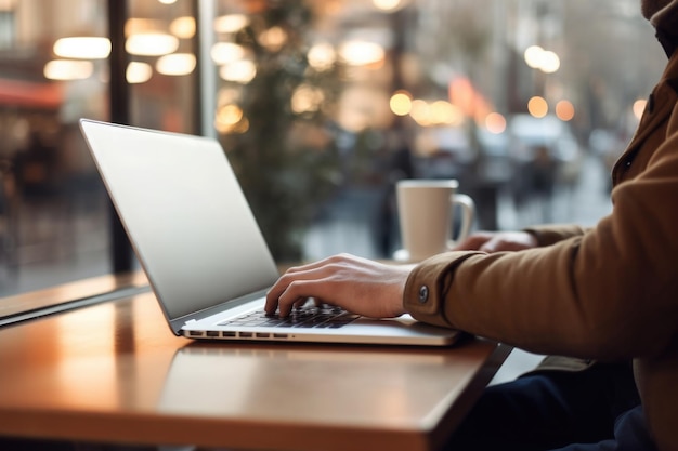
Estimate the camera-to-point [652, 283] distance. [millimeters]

That's 852 mm.

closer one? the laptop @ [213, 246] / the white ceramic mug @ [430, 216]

It looks like the laptop is nearer.

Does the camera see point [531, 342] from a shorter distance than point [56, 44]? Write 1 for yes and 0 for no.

1

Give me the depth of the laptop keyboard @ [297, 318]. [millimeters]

The laptop keyboard @ [297, 318] sits about 1020 mm away.

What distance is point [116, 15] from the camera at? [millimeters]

Somewhere near 1650 mm.

